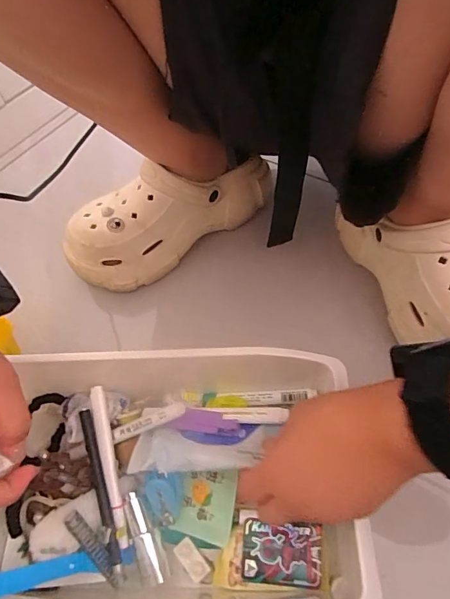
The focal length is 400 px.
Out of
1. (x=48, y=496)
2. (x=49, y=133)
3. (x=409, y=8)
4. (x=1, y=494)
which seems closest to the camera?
(x=409, y=8)

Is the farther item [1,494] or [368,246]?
[368,246]

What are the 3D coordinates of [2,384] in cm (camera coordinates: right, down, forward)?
(-13.9, 5.3, 25.8)

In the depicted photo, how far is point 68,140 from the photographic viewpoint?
26.68 inches

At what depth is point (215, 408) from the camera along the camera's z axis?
0.35 m

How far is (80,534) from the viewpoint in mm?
308

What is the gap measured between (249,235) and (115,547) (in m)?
0.39

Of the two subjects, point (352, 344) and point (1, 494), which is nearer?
point (1, 494)

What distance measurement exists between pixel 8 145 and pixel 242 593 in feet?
2.15

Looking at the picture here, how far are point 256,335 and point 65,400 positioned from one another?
0.25m

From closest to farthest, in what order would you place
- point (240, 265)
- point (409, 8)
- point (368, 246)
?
point (409, 8), point (368, 246), point (240, 265)

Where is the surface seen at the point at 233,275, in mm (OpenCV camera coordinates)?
(12, -33, 555)

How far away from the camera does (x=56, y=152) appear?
67.1 cm

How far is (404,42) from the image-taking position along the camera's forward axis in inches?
8.87

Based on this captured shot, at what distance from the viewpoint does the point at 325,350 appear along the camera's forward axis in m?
0.47

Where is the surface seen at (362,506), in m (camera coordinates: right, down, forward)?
(0.080, 0.120, 0.232)

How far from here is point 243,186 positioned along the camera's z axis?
1.608 feet

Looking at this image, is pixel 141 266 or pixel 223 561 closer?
pixel 223 561

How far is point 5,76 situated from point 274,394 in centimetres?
60.2

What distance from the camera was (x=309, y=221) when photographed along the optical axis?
1.712 ft

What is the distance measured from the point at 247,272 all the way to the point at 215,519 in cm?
31.3

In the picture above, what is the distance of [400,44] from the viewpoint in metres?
0.23

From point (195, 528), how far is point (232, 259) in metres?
0.33
